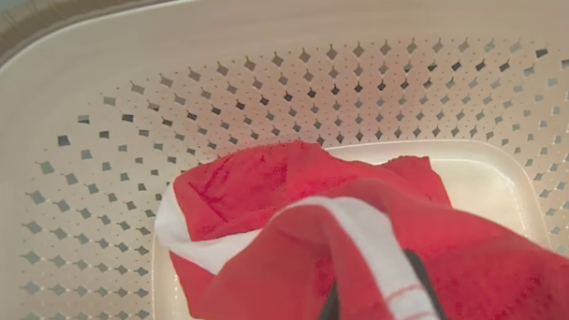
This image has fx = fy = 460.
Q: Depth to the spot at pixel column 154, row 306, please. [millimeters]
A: 246mm.
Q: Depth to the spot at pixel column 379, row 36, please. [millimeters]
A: 176mm.
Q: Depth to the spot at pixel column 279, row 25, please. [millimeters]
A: 173mm.
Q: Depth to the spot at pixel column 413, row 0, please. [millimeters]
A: 160mm.
